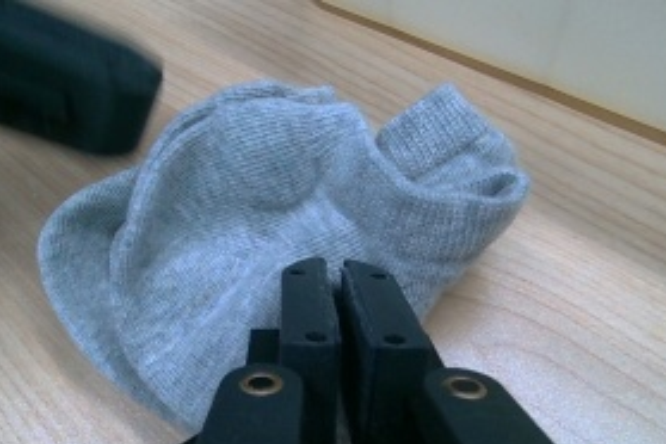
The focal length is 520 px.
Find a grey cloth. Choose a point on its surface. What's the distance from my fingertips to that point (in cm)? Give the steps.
Where the fingertips would meet: at (331, 316), depth: about 11.2 cm
Grey cloth: at (268, 185), depth: about 10.0 cm
Ahead = object depth - fingertip depth = 10.0 - 11.2 = -1.2 cm
Right of the fingertips: about -1.3 cm
Down from the fingertips: about -2.6 cm
Straight-line distance = sqrt(ahead^2 + right^2 + down^2) = sqrt((-1.2)^2 + (-1.3)^2 + (-2.6)^2) = 3.1 cm
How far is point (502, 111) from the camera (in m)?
0.155
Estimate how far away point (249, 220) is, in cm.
10.0
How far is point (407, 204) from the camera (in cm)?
8.9
